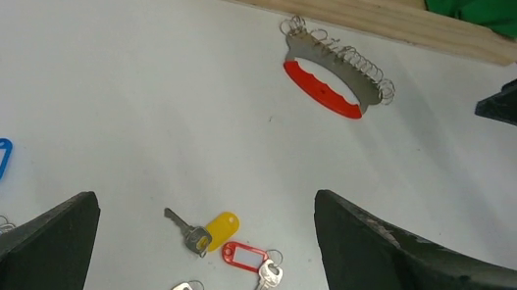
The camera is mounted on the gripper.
which way to slide the red-tagged key at (241, 256) so it lines up with the gripper, left or right in the photo?
A) right
B) left
B
Hey, the place where the red-tagged key at (241, 256) is: how would the yellow-tagged key at (222, 227) have to move to get there, in the camera's left/right, up/down and forward/back?
A) right: 0.018 meters, up: 0.026 meters, back: 0.005 meters
B) right: 0.018 meters, down: 0.026 meters, back: 0.005 meters
B
